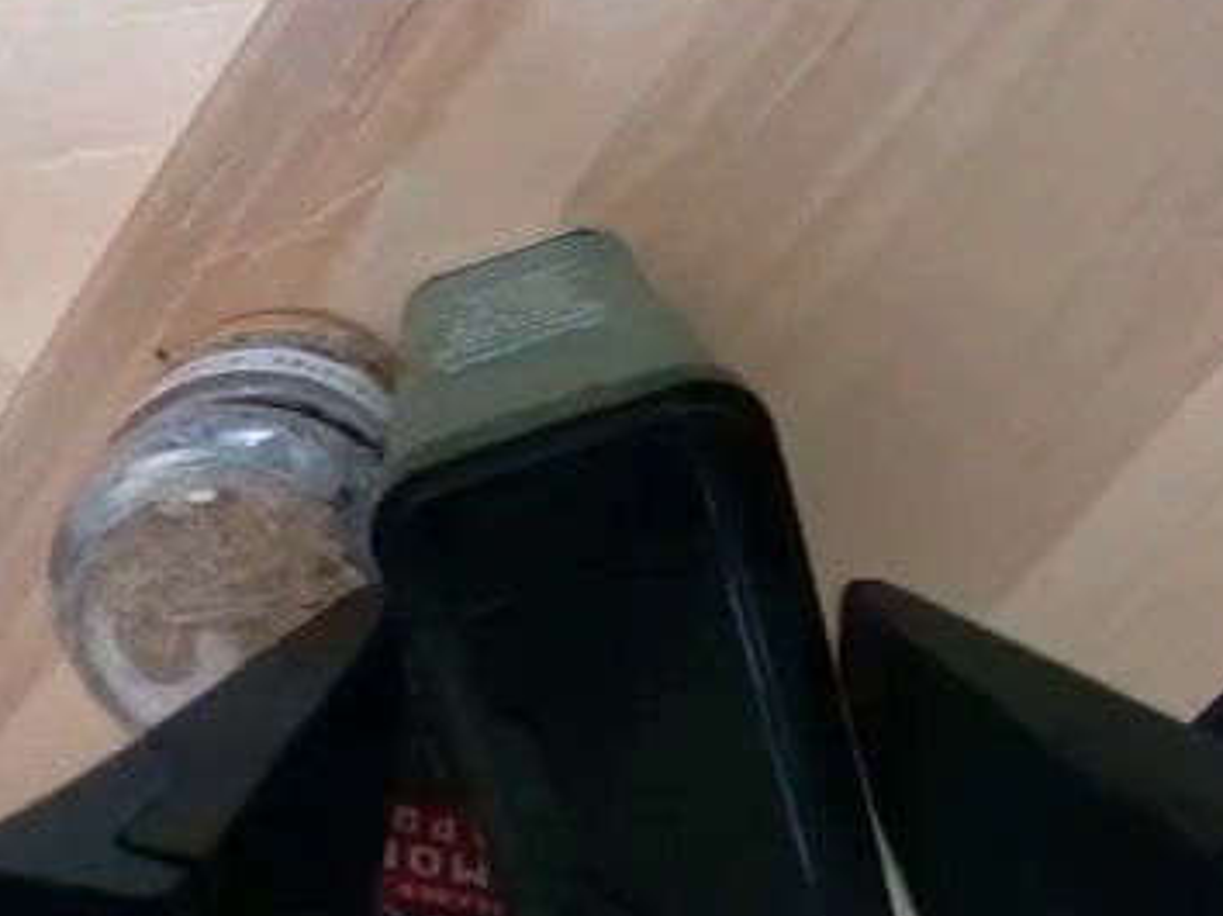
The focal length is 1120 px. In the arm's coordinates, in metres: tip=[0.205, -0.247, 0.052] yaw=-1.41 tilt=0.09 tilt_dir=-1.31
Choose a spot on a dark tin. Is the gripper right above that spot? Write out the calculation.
Dark tin: at (616, 679)
Going straight down, the gripper lands at: (607, 637)
Offset right in the picture ≈ -0.004 m
Offset up in the picture ≈ 0.009 m (as if seen from straight overhead; perspective puts the point's pixel below the landing spot)
Picture right, in the arm's axes = (cos(yaw), sin(yaw)) = (cos(-1.41), sin(-1.41)) = (0.160, -0.987)
Picture up, in the arm's axes = (-sin(yaw), cos(yaw)) = (0.987, 0.160)
Move = offset right × picture right + offset up × picture up = -0.004 × (0.160, -0.987) + 0.009 × (0.987, 0.160) = (0.008, 0.005) m
New position = tip + move = (0.205, -0.247) + (0.008, 0.005) = (0.213, -0.242) m
Distance to move = √(0.008² + 0.005²) = 0.009 m
Lined up (within 0.02 m)? 0.009 < 0.02, so yes
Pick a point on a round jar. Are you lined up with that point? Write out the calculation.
Round jar: at (202, 540)
Going straight down, the gripper lands at: (607, 637)
Offset right in the picture ≈ -0.039 m
Offset up in the picture ≈ 0.009 m
Picture right, in the arm's axes = (cos(yaw), sin(yaw)) = (cos(-1.41), sin(-1.41)) = (0.160, -0.987)
Picture up, in the arm's axes = (-sin(yaw), cos(yaw)) = (0.987, 0.160)
Move = offset right × picture right + offset up × picture up = -0.039 × (0.160, -0.987) + 0.009 × (0.987, 0.160) = (0.003, 0.040) m
New position = tip + move = (0.205, -0.247) + (0.003, 0.040) = (0.208, -0.207) m
Distance to move = √(0.003² + 0.040²) = 0.040 m
Lined up (within 0.02 m)? 0.040 ≥ 0.02, so no
